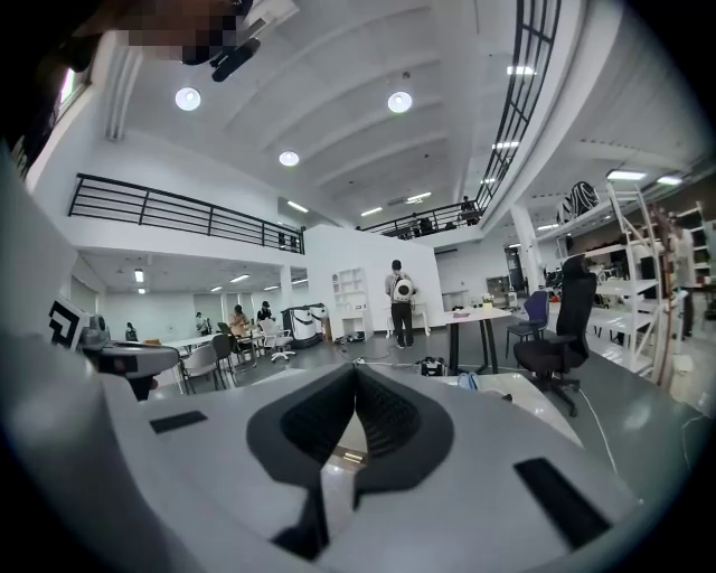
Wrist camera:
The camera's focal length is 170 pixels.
distance camera the point at column 341, row 360
(Unit: m) Reply in plain English.
=> The z-distance from the camera to the point at column 341, row 360 is 2.79 m.
Check which of the point at column 267, row 339 and the point at column 418, row 255 is farther from the camera. Reply in plain English.
=> Of the two, the point at column 267, row 339 and the point at column 418, row 255, the farther is the point at column 418, row 255.
Work out how much farther the point at column 332, row 212 lies from the camera than the point at column 420, row 360 does. (Unit: m) Reply in plain English.
=> The offset in depth of the point at column 332, row 212 relative to the point at column 420, row 360 is 5.07 m.
Based on this photo, what's the distance between the point at column 332, row 212 and the point at column 427, row 135 (m)? Reply in plain English.
=> The Euclidean distance from the point at column 332, row 212 to the point at column 427, row 135 measures 4.81 m.
The point at column 258, row 177 from the point at column 341, row 360, distance (m)? Reply in plain English.
=> Between the point at column 258, row 177 and the point at column 341, row 360, the distance is 5.42 m.
Depth to the point at column 258, row 177, please. (Unit: m) Reply in plain English.
=> The point at column 258, row 177 has a depth from the camera of 4.10 m.
